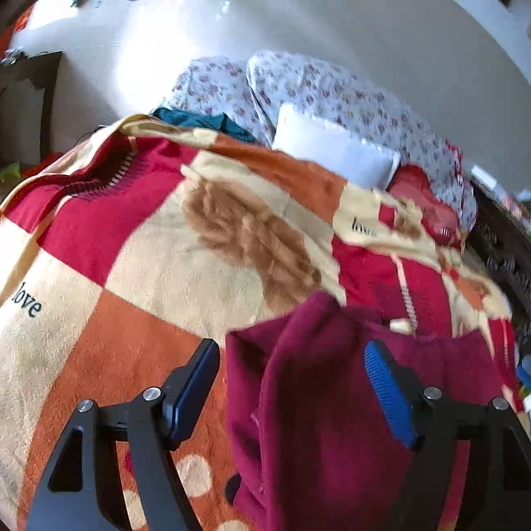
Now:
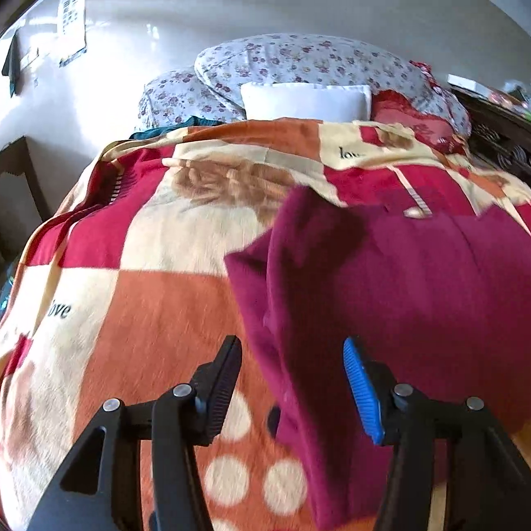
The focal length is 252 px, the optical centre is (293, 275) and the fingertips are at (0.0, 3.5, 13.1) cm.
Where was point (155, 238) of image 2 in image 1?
[150, 270]
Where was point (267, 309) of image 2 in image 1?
[255, 405]
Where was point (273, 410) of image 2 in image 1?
[232, 479]
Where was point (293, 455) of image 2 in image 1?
[242, 519]
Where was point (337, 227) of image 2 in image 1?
[341, 342]
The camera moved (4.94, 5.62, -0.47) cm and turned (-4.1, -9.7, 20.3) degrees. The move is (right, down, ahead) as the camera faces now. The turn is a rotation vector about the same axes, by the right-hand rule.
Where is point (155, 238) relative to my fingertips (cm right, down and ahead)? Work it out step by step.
Same point in image 1: (150, 270)
Lens distortion: too large to triangulate
Estimated depth ≈ 21.8 cm
Right of the camera ≈ -13.5 cm
Down from the camera ≈ -3.6 cm
Offset = (right, down, depth) - fingertips = (-13.5, -3.6, 21.8) - (0.0, 3.5, 13.1) = (-13.5, -7.1, 8.7) cm
If I closed now, would that point be between the fingertips? no
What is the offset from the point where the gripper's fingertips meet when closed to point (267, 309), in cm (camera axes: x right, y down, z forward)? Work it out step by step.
Same point in image 1: (255, 405)
Lens distortion: large, but it mostly cancels out here
Corrected for the turn = (255, 405) rotated by (4.1, 9.7, -20.3) degrees = (340, 381)
Disparity in x = 340 - 267 = 73 px
Pixels from centre = 340 - 293 = 47 px
Depth = (focal length · move right - pixels from centre · move ahead) / disparity = (252 · 4.94 - 47 · (-0.47)) / 73 = (1244.88 - (-22.09)) / 73 = 1266.97 / 73 = 17.4 cm
Right of the camera = (x - centre x) · depth / focal length = (267 - 293) · 17.4 / 252 = -1.8 cm
Down from the camera = (y - centre y) · depth / focal length = (309 - 275) · 17.4 / 252 = 2.3 cm
Offset = (right, down, depth) - fingertips = (-1.8, 2.3, 17.4) - (0.0, 3.5, 13.1) = (-1.8, -1.2, 4.3) cm
If I closed now, would that point be between the fingertips? no
